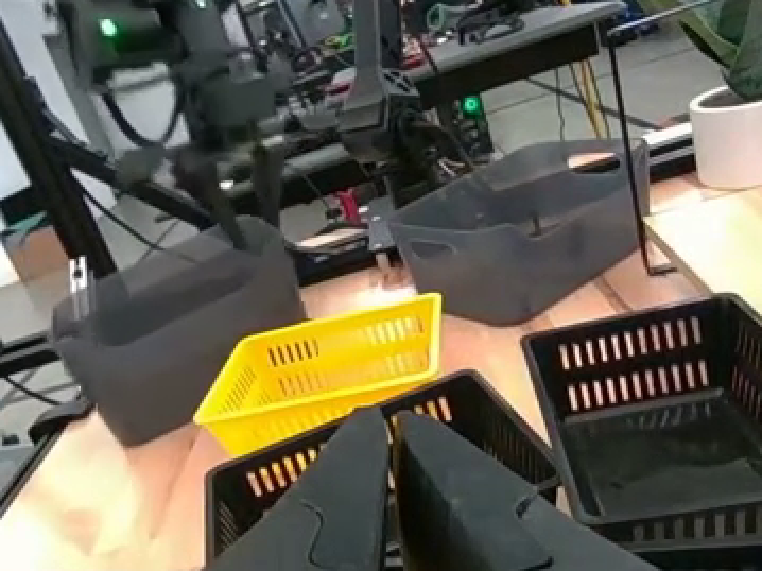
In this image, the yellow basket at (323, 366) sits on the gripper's left.
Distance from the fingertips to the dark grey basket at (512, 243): 42 centimetres.
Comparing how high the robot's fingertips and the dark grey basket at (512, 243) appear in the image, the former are lower.
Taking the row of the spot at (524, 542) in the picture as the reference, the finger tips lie above it.
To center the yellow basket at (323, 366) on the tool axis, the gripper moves 2 centimetres to the left and 16 centimetres down.
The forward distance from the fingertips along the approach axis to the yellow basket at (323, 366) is 36 centimetres.
